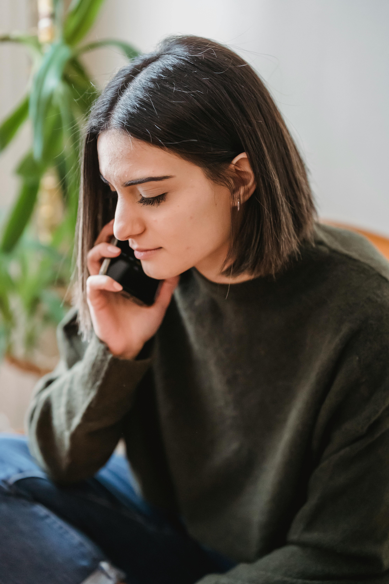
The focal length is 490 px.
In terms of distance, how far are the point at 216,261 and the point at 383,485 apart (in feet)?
1.35

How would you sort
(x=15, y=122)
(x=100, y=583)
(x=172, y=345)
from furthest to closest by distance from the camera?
(x=15, y=122) → (x=172, y=345) → (x=100, y=583)

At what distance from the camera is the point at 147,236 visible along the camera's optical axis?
68cm

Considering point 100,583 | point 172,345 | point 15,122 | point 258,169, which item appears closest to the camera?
point 258,169

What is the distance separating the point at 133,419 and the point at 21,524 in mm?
273

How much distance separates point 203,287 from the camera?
32.6 inches

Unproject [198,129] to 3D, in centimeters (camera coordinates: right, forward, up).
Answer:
(1, 61, 20)

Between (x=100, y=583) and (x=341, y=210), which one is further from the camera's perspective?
(x=341, y=210)

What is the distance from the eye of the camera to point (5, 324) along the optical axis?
1456mm

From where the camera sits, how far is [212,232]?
685mm

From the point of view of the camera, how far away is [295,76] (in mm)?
1272

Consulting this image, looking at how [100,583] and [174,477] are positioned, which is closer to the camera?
[100,583]

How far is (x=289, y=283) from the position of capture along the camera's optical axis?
0.77m

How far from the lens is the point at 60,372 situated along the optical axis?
103 cm

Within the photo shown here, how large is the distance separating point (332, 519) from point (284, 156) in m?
0.54

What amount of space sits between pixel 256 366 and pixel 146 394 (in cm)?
27

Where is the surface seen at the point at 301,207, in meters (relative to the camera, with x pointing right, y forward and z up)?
(0.16, 0.74, 0.13)

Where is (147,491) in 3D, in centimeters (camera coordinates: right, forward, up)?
(-10, 100, -41)

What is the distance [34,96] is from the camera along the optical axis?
1.08 m

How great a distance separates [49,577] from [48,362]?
1.25 meters

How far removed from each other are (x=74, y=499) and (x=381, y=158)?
1013 mm

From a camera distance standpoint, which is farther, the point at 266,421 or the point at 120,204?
the point at 266,421

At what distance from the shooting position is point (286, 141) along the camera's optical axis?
708mm
